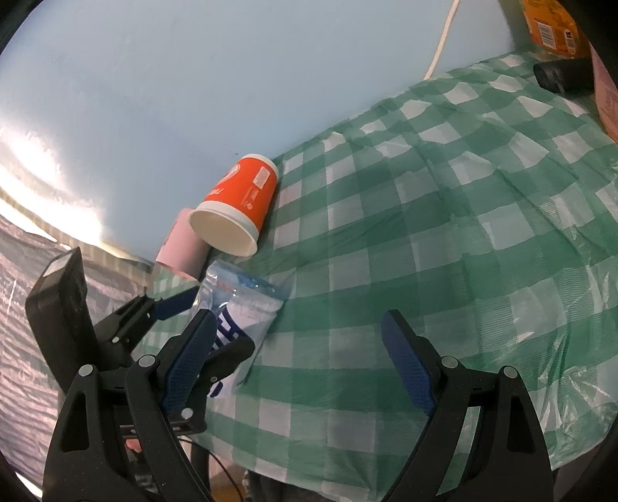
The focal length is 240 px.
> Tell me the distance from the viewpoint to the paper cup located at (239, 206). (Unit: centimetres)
23.3 cm.
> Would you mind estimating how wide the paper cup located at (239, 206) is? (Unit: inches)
2.7 in.
